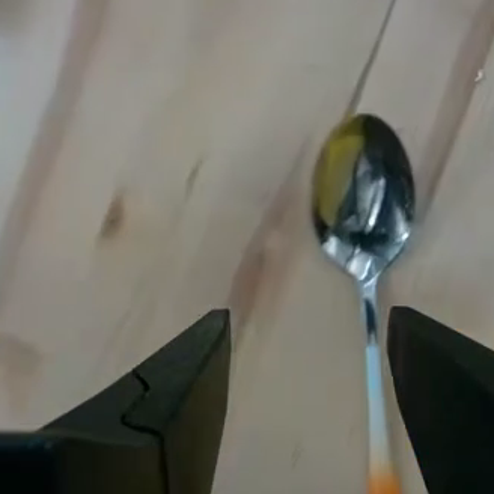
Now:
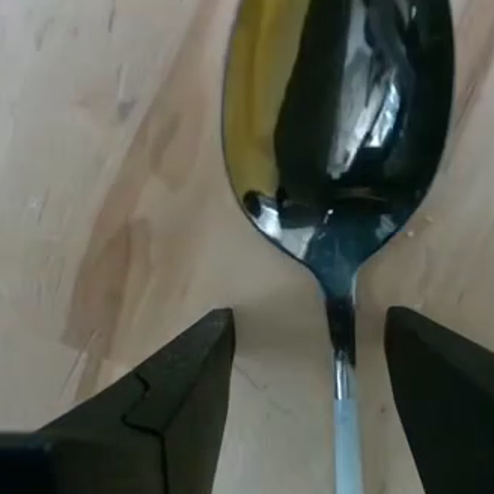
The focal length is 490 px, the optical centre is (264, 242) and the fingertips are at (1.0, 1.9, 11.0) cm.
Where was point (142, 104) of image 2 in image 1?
[272, 194]
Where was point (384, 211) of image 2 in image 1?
[391, 243]
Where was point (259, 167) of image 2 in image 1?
[330, 219]
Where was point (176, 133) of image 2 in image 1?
[287, 208]
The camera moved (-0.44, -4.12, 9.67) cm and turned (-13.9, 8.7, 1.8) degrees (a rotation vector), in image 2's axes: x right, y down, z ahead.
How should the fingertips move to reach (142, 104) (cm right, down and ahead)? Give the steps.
Same point in image 1: (272, 194)
Lens distortion: small
Without the rotation = (272, 194) rotated by (13.9, -8.7, -1.8) degrees = (192, 68)
Shift in x = 192 − 142 = 50 px
Pixels from centre = 192 − 264 = -72 px
Depth = (focal length × move right − pixels from centre × move ahead) ÷ shift = (490 × (-0.44) − (-72) × 9.67) ÷ 50 = (-215.6 − (-696.24)) ÷ 50 = 480.64 ÷ 50 = 9.6 cm
Right of the camera = (x − centre x) × depth ÷ focal length = (142 − 264) × 9.6 ÷ 490 = -2.4 cm
Down from the camera = (y − centre y) × depth ÷ focal length = (104 − 242) × 9.6 ÷ 490 = -2.7 cm
Offset = (right, down, depth) − fingertips = (-2.4, -2.7, 9.6) − (1.0, 1.9, 11.0) = (-3.4, -4.6, -1.4) cm
Between the fingers? no
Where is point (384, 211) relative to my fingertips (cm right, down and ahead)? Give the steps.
Same point in image 1: (391, 243)
Lens distortion: small
Without the rotation = (391, 243) rotated by (13.9, -8.7, -1.8) degrees = (314, 120)
Shift in y = 120 − 211 = -91 px
Pixels from centre = 120 − 242 = -122 px
Depth = (focal length × move down − pixels from centre × move ahead) ÷ shift = (490 × (-4.12) − (-122) × 9.67) ÷ (-91) = (-2018.8 − (-1179.74)) ÷ (-91) = -839.06 ÷ (-91) = 9.2 cm
Right of the camera = (x − centre x) × depth ÷ focal length = (384 − 264) × 9.2 ÷ 490 = 2.3 cm
Down from the camera = (y − centre y) × depth ÷ focal length = (211 − 242) × 9.2 ÷ 490 = -0.6 cm
Offset = (right, down, depth) − fingertips = (2.3, -0.6, 9.2) − (1.0, 1.9, 11.0) = (1.3, -2.5, -1.8) cm
Between the fingers? no
